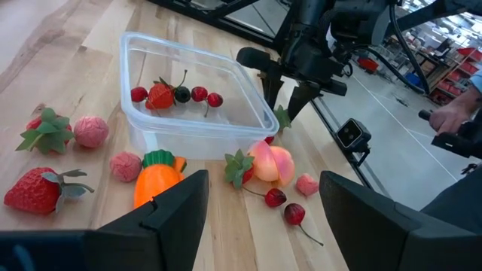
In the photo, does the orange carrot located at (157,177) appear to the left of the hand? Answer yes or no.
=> Yes.
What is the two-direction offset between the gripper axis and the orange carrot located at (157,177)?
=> 8.1 centimetres left and 4.4 centimetres down.
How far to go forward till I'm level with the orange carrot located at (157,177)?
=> ~8.1 centimetres.
